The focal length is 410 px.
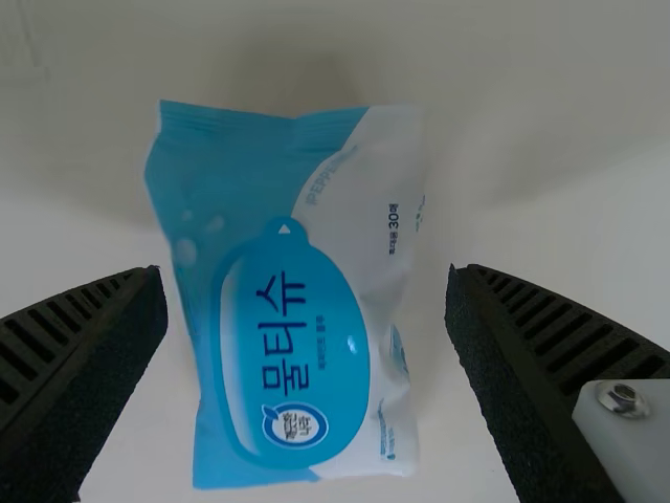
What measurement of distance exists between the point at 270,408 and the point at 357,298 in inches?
1.65

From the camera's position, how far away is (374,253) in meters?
0.12

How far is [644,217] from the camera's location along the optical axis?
169 millimetres

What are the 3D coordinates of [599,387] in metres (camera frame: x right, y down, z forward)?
(0.041, 0.021, 0.064)

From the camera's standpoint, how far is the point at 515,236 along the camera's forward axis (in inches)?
6.62

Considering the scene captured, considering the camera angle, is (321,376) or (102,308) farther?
(321,376)

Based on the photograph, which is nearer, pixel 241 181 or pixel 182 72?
pixel 241 181

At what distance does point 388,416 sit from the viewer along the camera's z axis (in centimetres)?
13.1

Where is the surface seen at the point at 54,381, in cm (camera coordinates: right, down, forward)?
(-4.9, 2.3, 7.0)

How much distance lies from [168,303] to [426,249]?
108 millimetres

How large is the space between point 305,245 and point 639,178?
5.71 inches

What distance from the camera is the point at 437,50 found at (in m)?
0.15

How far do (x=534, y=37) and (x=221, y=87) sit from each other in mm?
117

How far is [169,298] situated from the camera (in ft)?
0.55

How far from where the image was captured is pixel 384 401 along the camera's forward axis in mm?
128

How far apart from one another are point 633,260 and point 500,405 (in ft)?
0.44

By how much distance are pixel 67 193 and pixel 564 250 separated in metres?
0.20

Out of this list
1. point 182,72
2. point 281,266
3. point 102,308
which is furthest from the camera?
point 182,72

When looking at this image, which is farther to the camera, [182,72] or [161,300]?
[182,72]

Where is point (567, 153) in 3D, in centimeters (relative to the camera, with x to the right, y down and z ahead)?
(9.2, -3.9, 16.2)

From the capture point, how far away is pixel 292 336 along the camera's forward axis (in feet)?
0.38

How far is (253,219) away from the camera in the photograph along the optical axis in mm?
111

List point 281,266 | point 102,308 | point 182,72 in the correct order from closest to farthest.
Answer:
point 102,308, point 281,266, point 182,72
